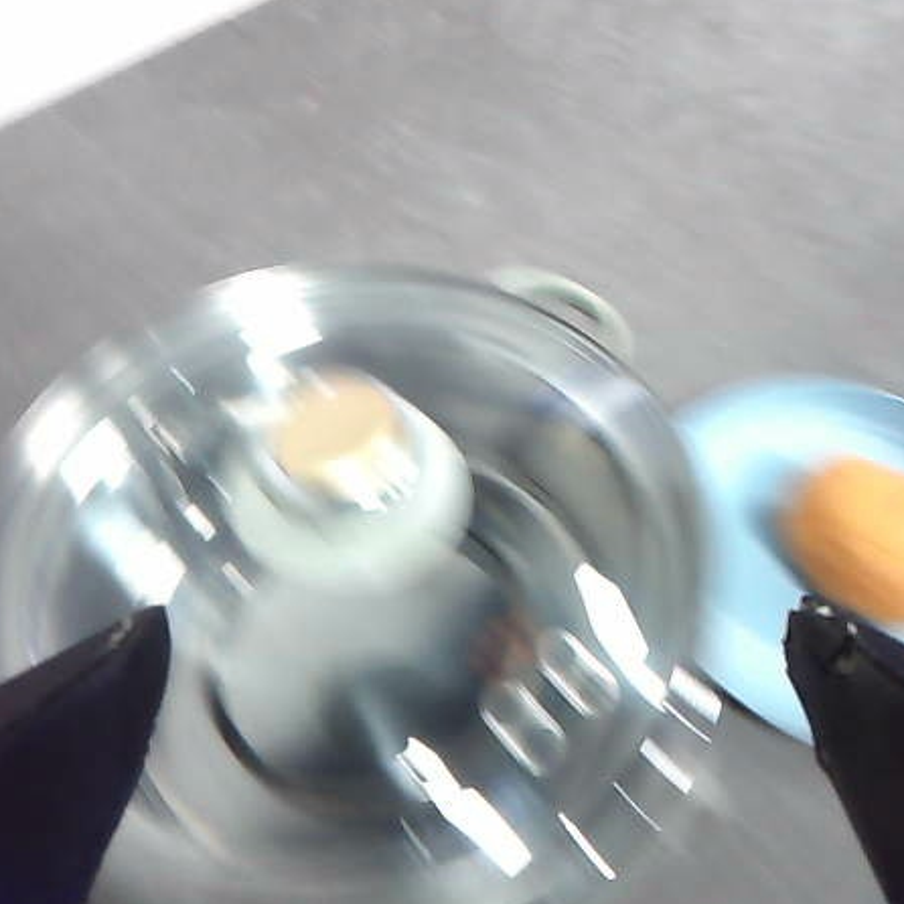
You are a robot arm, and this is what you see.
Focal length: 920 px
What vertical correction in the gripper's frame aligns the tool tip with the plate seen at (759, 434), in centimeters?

9.6 centimeters down

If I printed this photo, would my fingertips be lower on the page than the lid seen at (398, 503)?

yes

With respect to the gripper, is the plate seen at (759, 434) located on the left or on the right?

right

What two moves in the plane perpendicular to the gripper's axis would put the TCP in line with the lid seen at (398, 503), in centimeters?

2.5 centimeters to the left and 4.2 centimeters down

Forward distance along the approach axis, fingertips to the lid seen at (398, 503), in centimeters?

13.8 centimeters

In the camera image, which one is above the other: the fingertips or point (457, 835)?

the fingertips

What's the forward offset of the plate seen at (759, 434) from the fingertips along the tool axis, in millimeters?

350 millimeters

